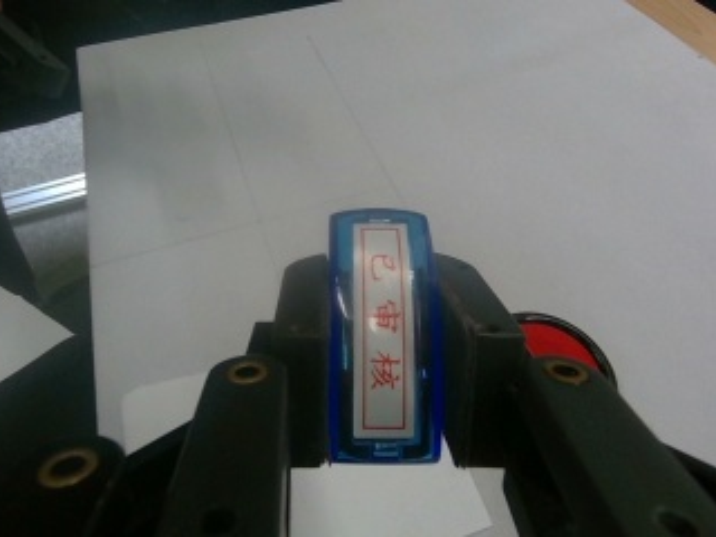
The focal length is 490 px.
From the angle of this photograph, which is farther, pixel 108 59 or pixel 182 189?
pixel 108 59

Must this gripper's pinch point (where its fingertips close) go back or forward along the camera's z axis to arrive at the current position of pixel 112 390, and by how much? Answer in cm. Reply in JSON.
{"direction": "forward", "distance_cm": 13.0}

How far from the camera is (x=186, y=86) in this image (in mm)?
389

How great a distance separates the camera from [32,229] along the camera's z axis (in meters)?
1.165

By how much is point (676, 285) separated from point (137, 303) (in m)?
0.308

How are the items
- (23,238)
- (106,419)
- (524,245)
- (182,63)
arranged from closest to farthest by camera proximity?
(106,419) → (524,245) → (182,63) → (23,238)

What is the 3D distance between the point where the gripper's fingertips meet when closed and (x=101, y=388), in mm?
196

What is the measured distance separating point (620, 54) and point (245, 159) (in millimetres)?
323

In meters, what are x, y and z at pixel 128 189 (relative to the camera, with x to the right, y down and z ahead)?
(-0.157, -0.054, 0.324)

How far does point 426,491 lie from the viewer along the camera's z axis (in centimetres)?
21.8

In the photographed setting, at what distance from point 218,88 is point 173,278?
0.603 feet

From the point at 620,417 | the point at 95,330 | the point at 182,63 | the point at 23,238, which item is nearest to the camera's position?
the point at 620,417

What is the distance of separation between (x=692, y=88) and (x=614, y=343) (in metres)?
0.252

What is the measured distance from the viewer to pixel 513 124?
363 millimetres

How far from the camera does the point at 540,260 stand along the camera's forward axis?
294mm

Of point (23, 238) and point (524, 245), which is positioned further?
point (23, 238)

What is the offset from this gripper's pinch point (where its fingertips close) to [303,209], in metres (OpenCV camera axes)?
(-0.039, -0.045, 0.202)

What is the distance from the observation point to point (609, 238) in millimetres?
304

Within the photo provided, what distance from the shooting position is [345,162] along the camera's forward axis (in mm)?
339

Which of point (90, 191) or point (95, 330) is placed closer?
point (95, 330)

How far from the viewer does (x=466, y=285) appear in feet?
0.294

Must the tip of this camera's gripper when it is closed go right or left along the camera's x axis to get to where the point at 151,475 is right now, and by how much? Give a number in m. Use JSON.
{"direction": "left", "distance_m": 0.030}

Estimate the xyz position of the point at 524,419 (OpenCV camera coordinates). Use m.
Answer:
(0.024, 0.021, 0.070)

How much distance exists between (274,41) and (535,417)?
0.432 metres

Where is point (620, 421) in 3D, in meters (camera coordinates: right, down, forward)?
(0.033, 0.019, 0.062)

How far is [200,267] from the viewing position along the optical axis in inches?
11.34

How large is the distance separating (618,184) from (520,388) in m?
0.306
